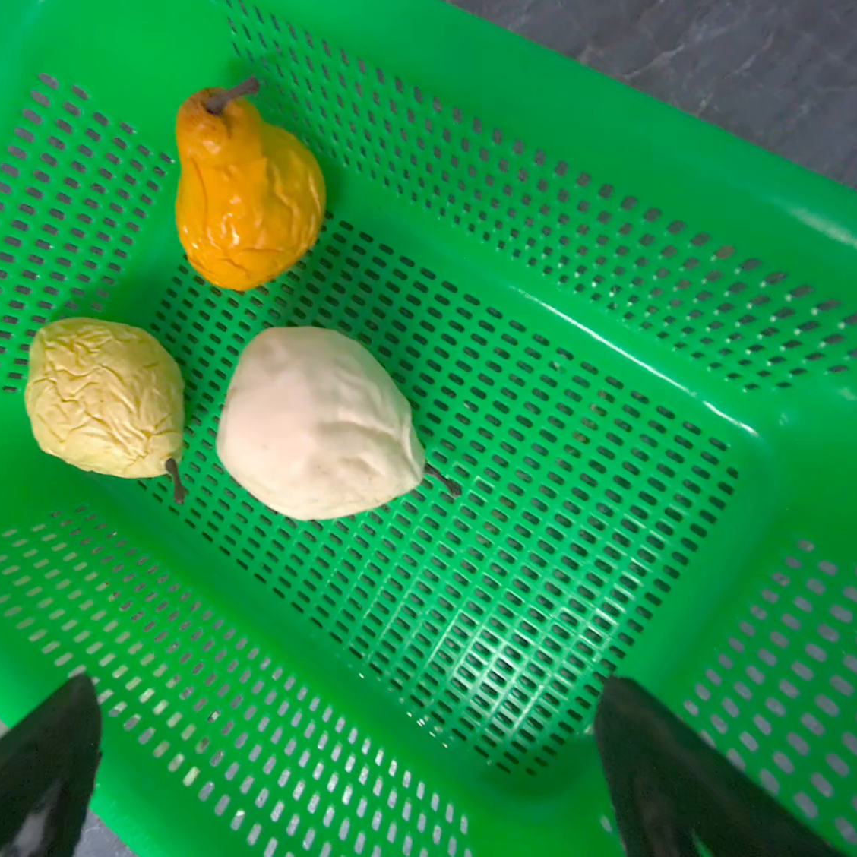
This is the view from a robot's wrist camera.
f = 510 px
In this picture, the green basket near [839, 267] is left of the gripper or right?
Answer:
Right, no doubt.
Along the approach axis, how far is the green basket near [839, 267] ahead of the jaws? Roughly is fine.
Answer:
0.07 meters ahead.
